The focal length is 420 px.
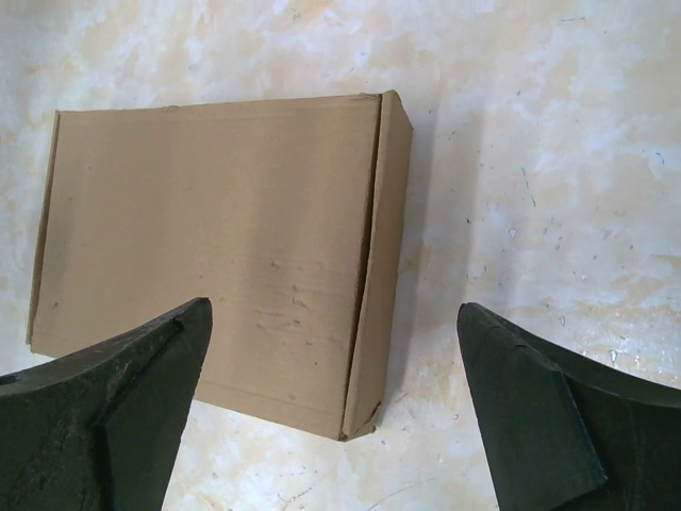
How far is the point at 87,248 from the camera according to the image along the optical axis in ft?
0.948

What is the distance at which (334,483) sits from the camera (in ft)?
0.906

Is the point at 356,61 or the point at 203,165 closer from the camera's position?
the point at 203,165

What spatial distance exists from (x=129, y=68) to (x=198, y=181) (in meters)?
0.198

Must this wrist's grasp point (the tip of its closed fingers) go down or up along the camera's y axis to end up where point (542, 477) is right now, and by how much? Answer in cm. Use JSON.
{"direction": "down", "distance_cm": 2.8}

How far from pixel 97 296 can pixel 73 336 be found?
0.036 metres

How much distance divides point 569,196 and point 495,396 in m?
0.164

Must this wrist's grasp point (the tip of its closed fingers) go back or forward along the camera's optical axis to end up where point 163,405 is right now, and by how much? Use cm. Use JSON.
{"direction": "back", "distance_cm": 3.9}

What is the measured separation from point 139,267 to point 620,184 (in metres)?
0.291

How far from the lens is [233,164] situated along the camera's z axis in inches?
9.70

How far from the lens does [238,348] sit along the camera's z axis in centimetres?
23.8

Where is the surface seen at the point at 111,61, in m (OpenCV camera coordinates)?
(-0.211, -0.182, 0.380)

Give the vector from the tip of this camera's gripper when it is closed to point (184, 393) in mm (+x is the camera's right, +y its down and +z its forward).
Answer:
(-44, 21, -23)

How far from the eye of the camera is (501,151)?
25.0cm

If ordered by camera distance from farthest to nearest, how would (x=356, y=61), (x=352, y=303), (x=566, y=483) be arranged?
1. (x=356, y=61)
2. (x=352, y=303)
3. (x=566, y=483)

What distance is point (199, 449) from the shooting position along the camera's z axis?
0.318 meters

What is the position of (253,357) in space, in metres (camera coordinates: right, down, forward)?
(-0.049, 0.055, 0.234)

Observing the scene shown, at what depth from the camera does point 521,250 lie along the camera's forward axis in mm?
242

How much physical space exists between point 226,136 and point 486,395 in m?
0.204

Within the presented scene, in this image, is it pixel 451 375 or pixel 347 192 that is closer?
pixel 347 192

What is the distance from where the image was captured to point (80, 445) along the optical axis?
0.075 m

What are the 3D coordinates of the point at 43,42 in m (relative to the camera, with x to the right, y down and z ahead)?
(-0.302, -0.220, 0.419)

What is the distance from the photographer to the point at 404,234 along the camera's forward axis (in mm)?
269

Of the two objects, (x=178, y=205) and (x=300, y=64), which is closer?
(x=178, y=205)

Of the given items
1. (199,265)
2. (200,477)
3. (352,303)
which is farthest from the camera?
(200,477)

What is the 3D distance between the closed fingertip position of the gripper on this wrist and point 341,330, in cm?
6.9

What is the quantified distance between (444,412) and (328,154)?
0.167m
